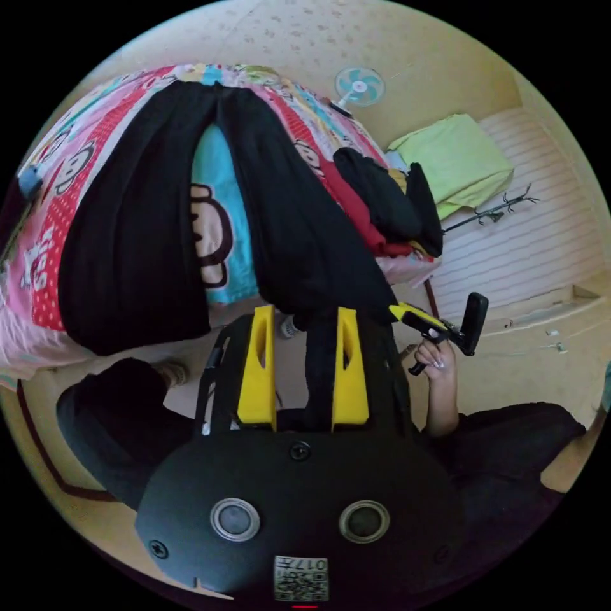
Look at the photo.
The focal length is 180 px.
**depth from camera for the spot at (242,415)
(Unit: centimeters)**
around 6.0 cm

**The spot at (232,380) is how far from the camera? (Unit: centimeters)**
around 7.3 cm

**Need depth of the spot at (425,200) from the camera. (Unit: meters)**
around 0.525 m

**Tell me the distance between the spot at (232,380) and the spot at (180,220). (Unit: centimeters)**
around 25.9 cm

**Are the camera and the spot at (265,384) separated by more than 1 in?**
yes

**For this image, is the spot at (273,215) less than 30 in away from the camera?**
yes

